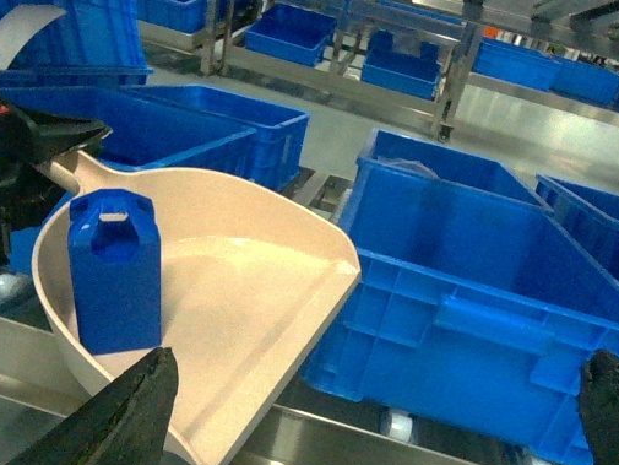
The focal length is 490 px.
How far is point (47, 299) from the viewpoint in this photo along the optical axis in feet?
0.89

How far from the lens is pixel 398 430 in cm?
48.9

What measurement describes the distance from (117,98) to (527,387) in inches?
32.75

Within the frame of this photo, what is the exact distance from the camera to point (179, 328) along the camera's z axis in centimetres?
32.6

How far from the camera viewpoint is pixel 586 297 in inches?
23.25

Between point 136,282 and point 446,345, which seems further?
point 446,345

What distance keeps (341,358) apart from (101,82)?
2.857 feet

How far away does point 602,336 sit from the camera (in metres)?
0.42

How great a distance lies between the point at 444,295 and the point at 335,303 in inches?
4.85

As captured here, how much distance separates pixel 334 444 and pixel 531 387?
199mm

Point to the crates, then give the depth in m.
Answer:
(474, 293), 0.435 m

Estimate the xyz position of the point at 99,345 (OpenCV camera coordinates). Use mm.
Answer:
(-121, 65, 282)

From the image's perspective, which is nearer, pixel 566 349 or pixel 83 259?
pixel 83 259

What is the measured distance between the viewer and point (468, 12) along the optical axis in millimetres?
1063

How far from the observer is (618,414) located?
8.2cm

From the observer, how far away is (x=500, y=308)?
436 millimetres

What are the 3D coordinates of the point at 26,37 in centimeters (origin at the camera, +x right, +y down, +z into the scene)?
(-47.6, -32.7, 85.9)

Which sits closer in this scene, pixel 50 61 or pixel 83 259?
pixel 83 259
